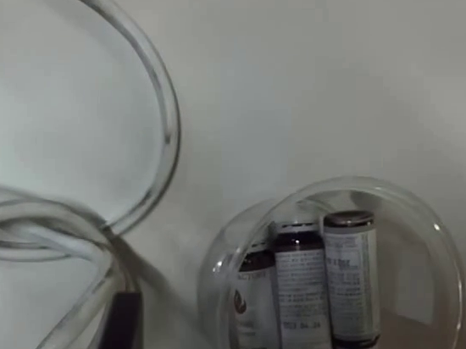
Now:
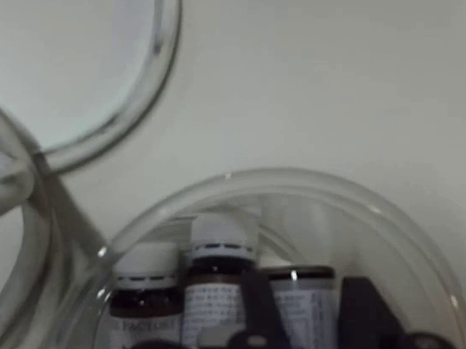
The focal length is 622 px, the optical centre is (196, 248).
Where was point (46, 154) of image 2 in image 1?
[110, 226]
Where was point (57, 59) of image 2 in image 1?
[104, 162]
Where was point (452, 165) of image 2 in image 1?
[388, 164]
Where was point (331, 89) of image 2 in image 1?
[291, 133]
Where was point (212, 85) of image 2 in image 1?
[208, 152]
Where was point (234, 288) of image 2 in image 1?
moved
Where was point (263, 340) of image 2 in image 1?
on the gripper
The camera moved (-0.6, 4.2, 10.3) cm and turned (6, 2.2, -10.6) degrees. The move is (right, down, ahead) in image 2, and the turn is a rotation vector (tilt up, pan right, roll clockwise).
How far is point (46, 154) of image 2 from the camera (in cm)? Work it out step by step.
In image 1: (110, 226)
Lens distortion: small
Without the rotation = (110, 226) rotated by (-6, -2.2, 10.6) degrees = (85, 273)
Disparity in y = 273 − 154 = 119 px
Pixels from centre = 273 − 248 = 25 px
Depth = (focal length × move down − pixels from centre × move ahead) / disparity = (622 × 4.2 − 25 × 10.3) / 119 = (2612.4 − 257.5) / 119 = 2354.9 / 119 = 19.8 cm
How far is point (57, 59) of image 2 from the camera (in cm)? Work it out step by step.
In image 1: (104, 162)
Lens distortion: small
Without the rotation = (104, 162) rotated by (-6, -2.2, 10.6) degrees = (92, 209)
Disparity in y = 209 − 59 = 150 px
Pixels from centre = 209 − 248 = -39 px
Depth = (focal length × move down − pixels from centre × move ahead) / disparity = (622 × 4.2 − (-39) × 10.3) / 150 = (2612.4 − (-401.7)) / 150 = 3014.1 / 150 = 20.1 cm
